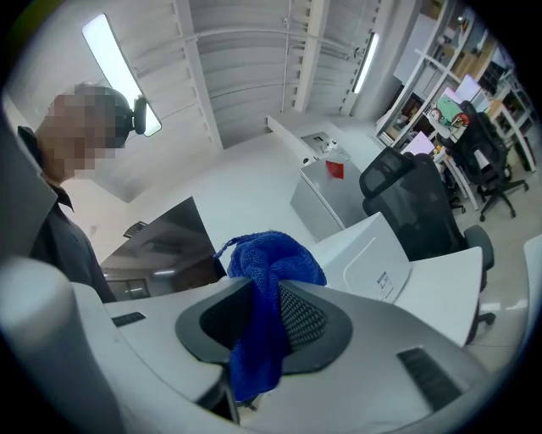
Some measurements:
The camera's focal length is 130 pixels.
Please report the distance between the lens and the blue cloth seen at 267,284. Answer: 0.103m
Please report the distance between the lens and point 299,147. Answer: 1.550m
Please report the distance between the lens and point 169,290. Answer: 0.597m
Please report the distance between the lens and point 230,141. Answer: 1.829m
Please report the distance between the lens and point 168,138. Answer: 1.272m
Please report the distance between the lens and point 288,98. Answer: 1.618m
